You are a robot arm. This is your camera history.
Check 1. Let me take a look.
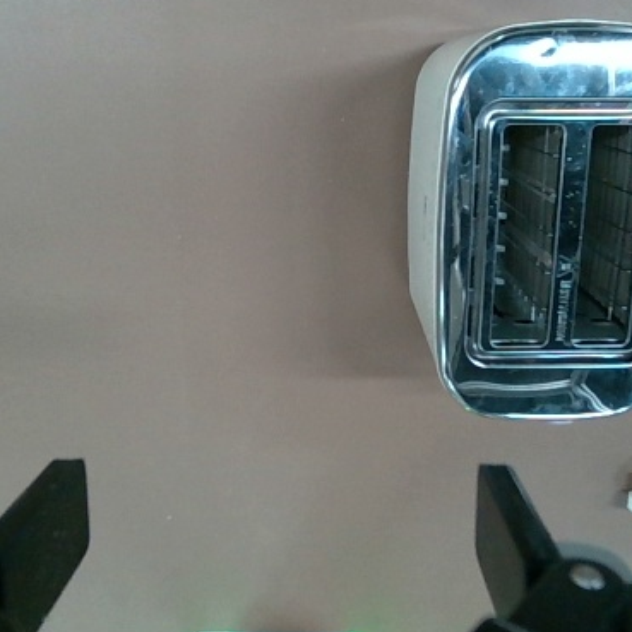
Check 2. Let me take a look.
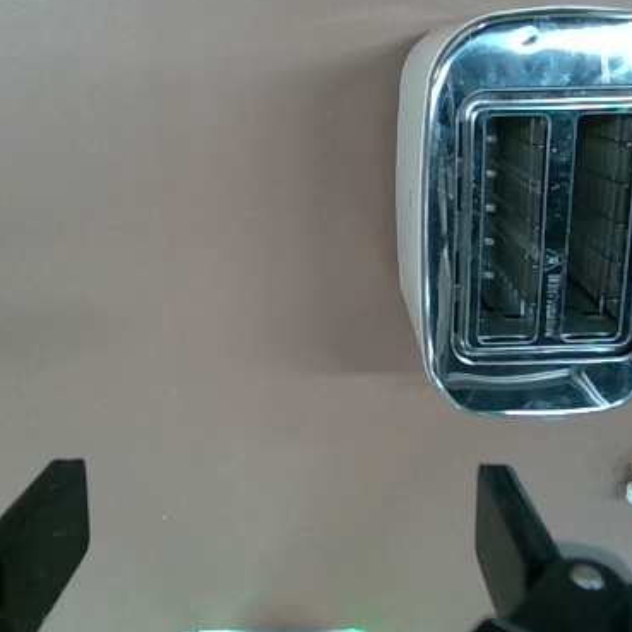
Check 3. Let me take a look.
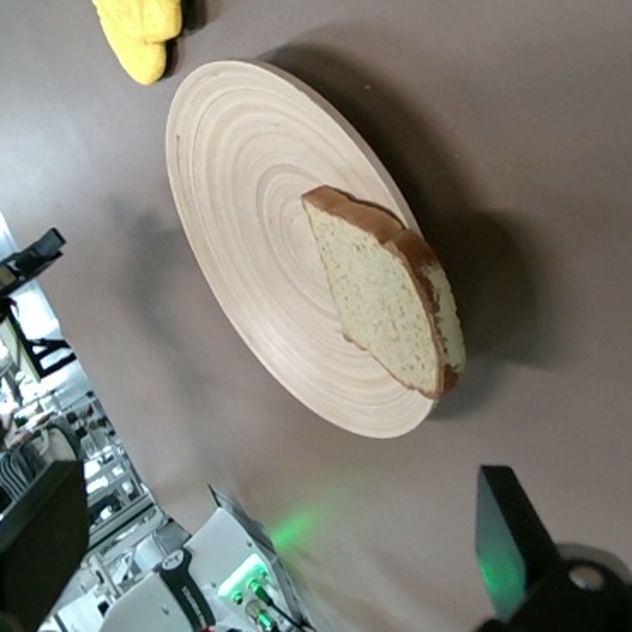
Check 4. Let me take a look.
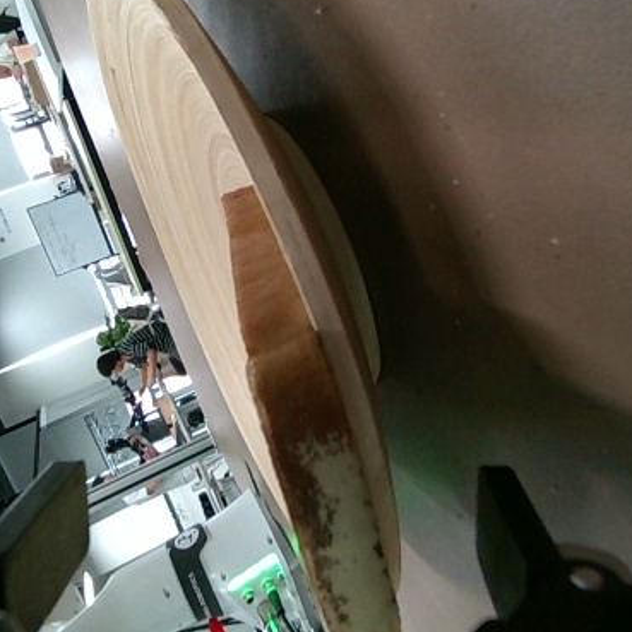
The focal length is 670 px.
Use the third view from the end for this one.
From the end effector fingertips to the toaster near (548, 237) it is 11 inches.
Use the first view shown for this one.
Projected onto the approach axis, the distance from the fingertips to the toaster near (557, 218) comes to 10 inches.
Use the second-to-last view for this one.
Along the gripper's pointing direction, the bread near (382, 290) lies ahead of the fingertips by 8 inches.
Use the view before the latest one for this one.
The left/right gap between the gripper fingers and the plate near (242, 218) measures 2 inches left.
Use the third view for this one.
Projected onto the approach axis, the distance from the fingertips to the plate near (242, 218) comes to 15 inches.
